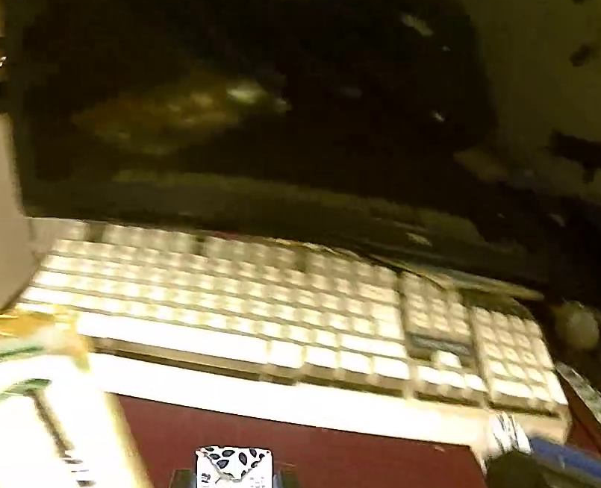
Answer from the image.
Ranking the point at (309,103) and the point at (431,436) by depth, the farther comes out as the point at (309,103).
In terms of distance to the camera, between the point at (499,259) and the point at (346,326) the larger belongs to the point at (499,259).
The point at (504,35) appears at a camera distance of 31.5cm.
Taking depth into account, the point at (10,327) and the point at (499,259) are 41.6cm apart.
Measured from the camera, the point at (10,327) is 25.2cm away.
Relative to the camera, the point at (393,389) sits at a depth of 31.0cm.
